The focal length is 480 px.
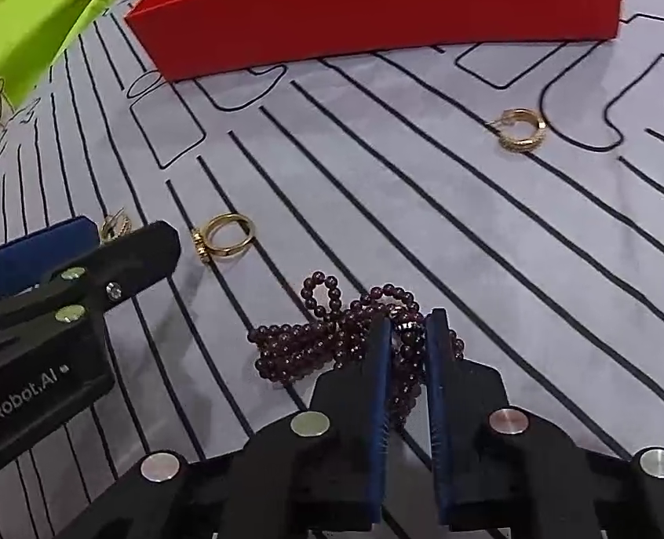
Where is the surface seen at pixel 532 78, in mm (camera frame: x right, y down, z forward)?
(78, -75, 170)

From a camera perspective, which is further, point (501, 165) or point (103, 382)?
point (501, 165)

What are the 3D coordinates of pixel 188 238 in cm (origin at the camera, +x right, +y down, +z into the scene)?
(-5.9, -1.1, 19.3)

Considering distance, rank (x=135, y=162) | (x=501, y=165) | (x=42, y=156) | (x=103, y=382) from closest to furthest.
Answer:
(x=103, y=382) → (x=501, y=165) → (x=135, y=162) → (x=42, y=156)

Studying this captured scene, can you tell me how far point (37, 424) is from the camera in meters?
0.084

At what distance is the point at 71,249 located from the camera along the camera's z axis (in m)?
0.176

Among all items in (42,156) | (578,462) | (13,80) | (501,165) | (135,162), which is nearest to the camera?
(578,462)

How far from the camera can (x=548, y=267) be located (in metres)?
0.134

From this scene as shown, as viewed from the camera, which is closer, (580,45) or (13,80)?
(580,45)

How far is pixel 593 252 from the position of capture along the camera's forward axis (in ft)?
0.429

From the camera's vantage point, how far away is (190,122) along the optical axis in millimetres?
232

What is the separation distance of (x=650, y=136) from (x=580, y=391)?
9.5cm

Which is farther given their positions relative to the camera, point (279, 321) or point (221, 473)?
point (279, 321)

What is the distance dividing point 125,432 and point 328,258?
98 mm

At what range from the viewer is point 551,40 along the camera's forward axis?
0.175 meters

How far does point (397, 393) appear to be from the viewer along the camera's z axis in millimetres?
129

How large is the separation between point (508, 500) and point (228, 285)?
12.9cm

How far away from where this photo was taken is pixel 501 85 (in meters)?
0.174

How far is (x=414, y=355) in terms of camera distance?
0.426 feet

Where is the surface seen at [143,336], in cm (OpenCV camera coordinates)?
(-7.3, 2.7, 17.7)

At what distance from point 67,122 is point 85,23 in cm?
21.4

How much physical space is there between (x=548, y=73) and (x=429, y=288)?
0.103 meters
